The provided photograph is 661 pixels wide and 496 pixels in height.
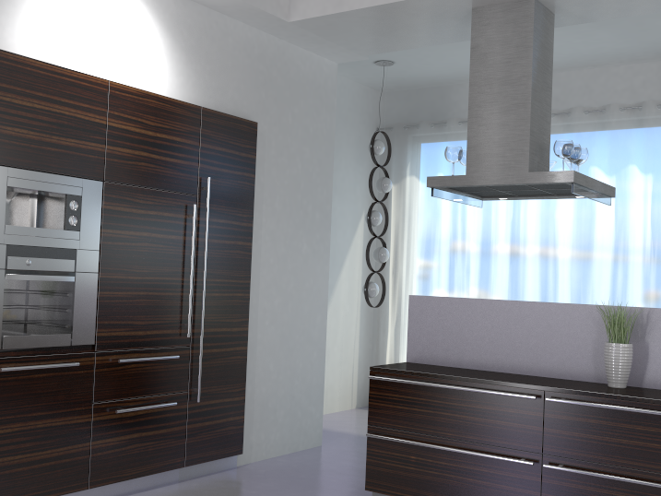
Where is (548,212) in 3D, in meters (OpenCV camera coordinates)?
(2.10, -0.34, 8.03)

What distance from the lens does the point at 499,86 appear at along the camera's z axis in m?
5.29

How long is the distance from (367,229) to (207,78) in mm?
3768

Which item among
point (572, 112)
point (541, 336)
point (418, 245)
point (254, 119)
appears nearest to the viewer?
point (541, 336)

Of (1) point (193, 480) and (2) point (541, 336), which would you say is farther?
(1) point (193, 480)

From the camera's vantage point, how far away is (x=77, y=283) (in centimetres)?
460

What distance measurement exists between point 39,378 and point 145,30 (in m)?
2.23

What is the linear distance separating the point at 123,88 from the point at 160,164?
534mm

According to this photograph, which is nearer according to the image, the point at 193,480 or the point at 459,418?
the point at 459,418

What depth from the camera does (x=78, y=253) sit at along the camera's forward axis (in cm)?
461

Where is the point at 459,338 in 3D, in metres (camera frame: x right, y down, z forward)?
(0.82, 0.58, 5.27)

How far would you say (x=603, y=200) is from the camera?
555 cm

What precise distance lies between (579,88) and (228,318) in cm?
438

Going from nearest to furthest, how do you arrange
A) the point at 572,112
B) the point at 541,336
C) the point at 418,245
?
the point at 541,336
the point at 572,112
the point at 418,245

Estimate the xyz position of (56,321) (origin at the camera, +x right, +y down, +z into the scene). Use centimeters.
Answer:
(-152, 41, 448)

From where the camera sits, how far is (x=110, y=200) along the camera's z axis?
4.79 m

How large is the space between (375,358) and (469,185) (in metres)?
4.03

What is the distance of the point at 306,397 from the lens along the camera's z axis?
6.59 metres

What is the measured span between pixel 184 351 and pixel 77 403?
89 centimetres

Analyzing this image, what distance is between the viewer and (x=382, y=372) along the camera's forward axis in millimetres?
5026

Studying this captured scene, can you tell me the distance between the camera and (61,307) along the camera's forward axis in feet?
14.8

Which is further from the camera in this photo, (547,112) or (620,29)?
(620,29)

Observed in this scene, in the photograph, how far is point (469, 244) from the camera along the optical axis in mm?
8482
